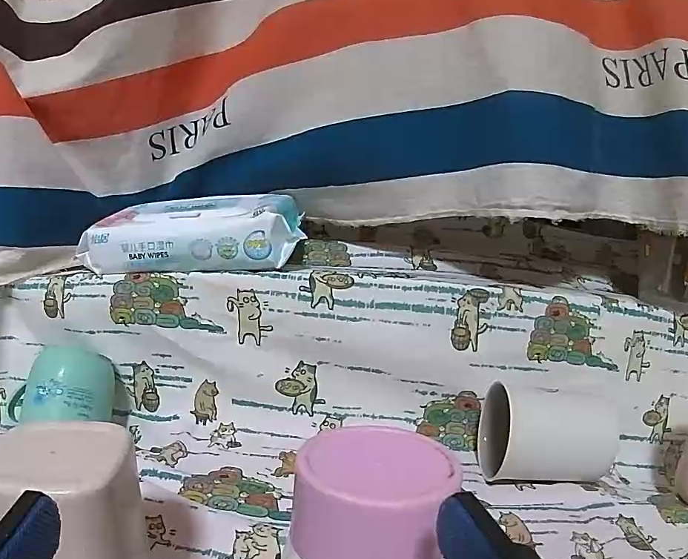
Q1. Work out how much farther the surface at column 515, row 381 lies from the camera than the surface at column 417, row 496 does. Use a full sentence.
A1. The distance from the camera to the surface at column 515, row 381 exceeds that to the surface at column 417, row 496 by 26.8 centimeters.

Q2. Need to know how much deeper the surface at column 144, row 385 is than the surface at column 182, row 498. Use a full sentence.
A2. Relative to the surface at column 182, row 498, the surface at column 144, row 385 is further back by 13.7 centimeters.

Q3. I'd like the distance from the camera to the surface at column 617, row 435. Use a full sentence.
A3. Seen from the camera, the surface at column 617, row 435 lies at a depth of 31.4 centimeters.

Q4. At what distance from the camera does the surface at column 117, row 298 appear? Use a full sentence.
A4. Measured from the camera, the surface at column 117, row 298 is 38.7 centimeters away.

